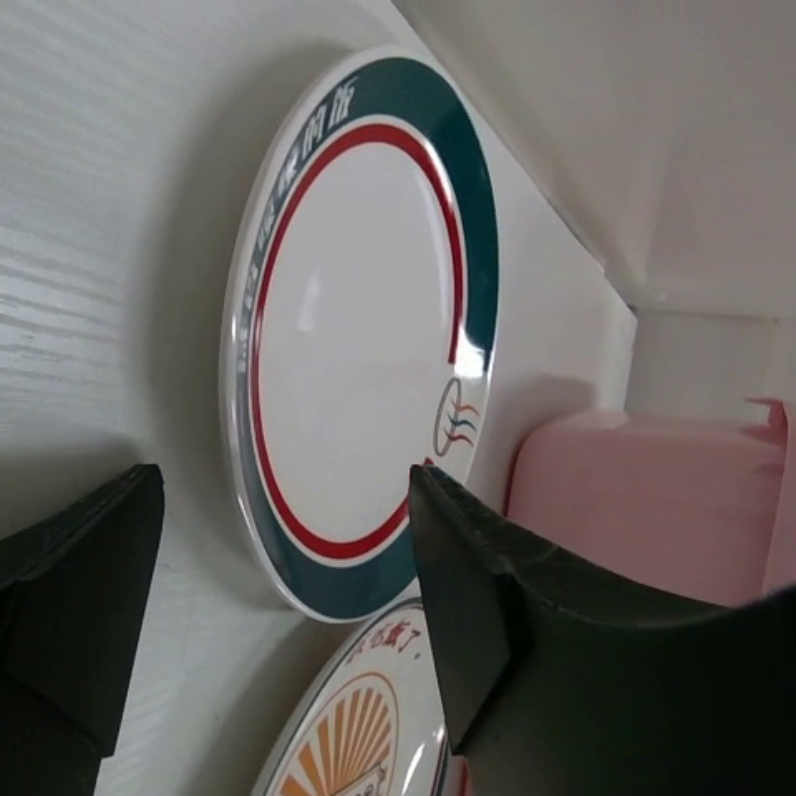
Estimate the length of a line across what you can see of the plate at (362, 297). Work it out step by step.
Physical span ≈ 16.5 cm
Edges: (330, 621), (387, 50)
Span in pixels = √((387 - 330)² + (621 - 50)²) = 574 px
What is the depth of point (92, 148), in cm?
12.6
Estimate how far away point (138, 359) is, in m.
0.14
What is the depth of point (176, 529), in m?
0.16
